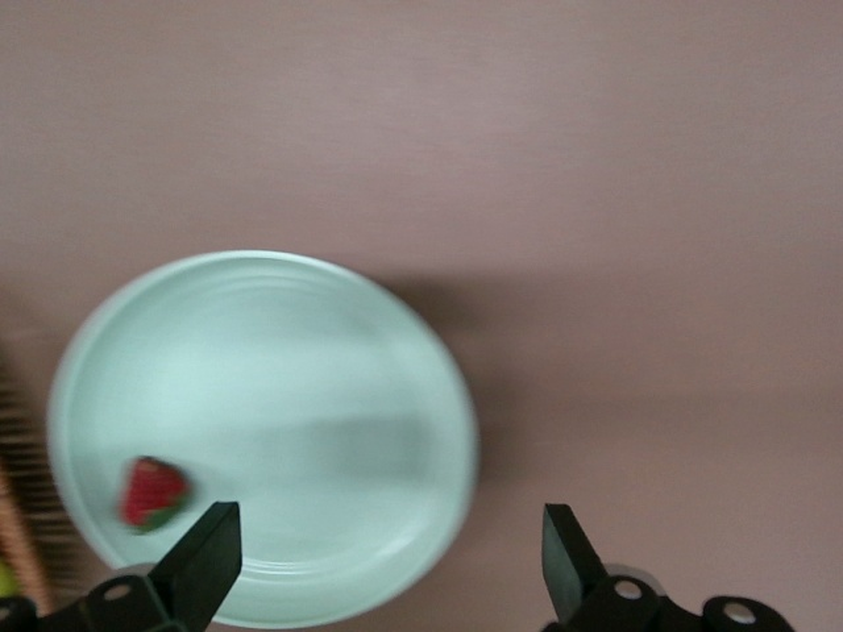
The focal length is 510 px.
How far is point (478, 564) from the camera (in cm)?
29.1
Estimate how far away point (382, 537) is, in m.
0.274
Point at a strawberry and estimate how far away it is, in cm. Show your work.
Pixel: (156, 493)
Opposite edges: (125, 487), (182, 506)
Span in the image = √((182 − 125)² + (506 − 487)²) = 60 px
Real span ≈ 2.9 cm
Distance = focal length × real span / span in the image = 510 × 2.9 / 60 = 24.6 cm
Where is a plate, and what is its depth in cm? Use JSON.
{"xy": [273, 374], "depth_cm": 26.0}
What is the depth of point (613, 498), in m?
0.284
